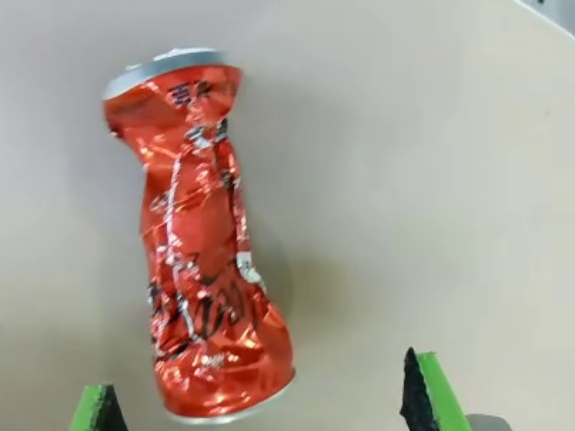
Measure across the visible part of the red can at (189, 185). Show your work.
True size ≈ 12.0 cm
Endpoints: (164, 53), (233, 416)
Apparent size = sqrt((233 - 164)^2 + (416 - 53)^2) = 369 px
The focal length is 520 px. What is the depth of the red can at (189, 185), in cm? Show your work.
Depth = focal length * true size / apparent size = 520 * 12.0 / 369 = 16.9 cm
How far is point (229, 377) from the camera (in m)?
0.167
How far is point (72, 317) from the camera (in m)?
0.212
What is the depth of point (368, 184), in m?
0.210
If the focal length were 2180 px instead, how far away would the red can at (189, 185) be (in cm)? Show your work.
Depth = focal length * true size / apparent size = 2180 * 12.0 / 369 = 70.9 cm
